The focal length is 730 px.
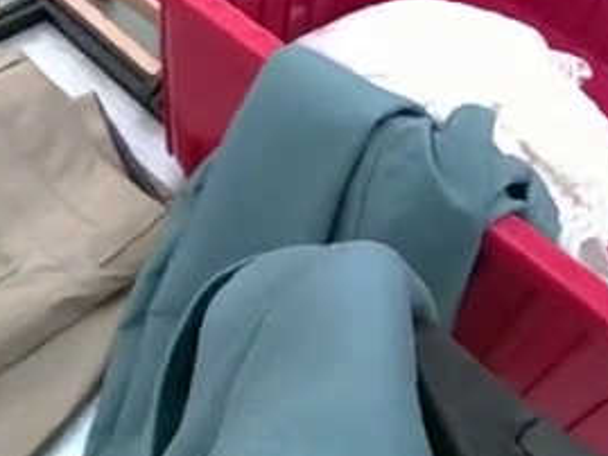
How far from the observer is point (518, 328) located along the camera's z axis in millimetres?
379

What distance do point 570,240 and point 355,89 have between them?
0.717 ft

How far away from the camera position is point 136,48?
671 mm

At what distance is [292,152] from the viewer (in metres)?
0.352

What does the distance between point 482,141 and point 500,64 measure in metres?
0.241

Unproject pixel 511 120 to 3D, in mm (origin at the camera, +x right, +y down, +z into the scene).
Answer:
(150, -77, 520)

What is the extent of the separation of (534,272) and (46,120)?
0.395m

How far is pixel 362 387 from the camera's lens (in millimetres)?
79

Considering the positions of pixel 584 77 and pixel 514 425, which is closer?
pixel 514 425

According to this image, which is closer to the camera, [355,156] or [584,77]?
[355,156]

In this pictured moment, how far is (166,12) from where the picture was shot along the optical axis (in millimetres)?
425

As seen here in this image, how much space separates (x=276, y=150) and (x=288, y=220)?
3.5cm

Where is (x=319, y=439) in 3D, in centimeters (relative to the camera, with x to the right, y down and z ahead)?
(0.2, 2.0, 6.8)

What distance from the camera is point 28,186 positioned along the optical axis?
534 mm

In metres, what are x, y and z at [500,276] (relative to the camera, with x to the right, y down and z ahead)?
(0.097, 0.024, 0.355)

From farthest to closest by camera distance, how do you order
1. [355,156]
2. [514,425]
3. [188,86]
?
[188,86] > [355,156] > [514,425]

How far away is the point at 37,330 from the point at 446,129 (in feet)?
0.967

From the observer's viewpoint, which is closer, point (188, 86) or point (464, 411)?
point (464, 411)

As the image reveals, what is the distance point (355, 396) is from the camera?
0.252 ft

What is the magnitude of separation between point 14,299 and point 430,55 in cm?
34.2

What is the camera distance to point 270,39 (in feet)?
1.234

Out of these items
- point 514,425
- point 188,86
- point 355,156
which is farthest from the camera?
point 188,86

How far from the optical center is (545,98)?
21.01 inches
